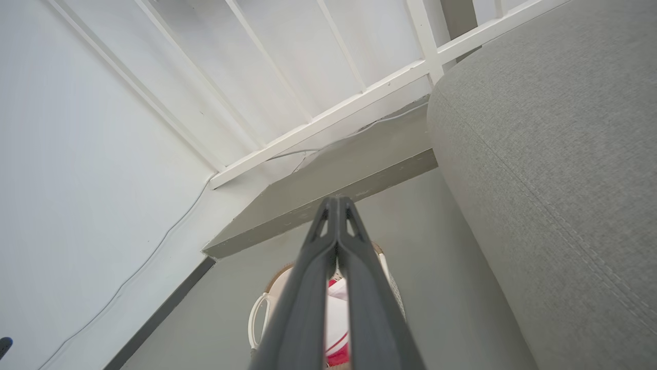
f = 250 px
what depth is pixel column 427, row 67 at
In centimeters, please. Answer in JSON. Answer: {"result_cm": 73.1}
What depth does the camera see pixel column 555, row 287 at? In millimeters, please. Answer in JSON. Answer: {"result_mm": 187}
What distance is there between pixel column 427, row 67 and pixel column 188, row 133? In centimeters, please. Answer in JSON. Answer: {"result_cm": 79.9}
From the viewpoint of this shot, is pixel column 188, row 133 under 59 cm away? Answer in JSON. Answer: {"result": false}
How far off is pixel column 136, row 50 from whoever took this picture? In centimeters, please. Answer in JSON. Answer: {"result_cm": 76.4}
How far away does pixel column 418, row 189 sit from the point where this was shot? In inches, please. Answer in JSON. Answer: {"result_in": 28.7}
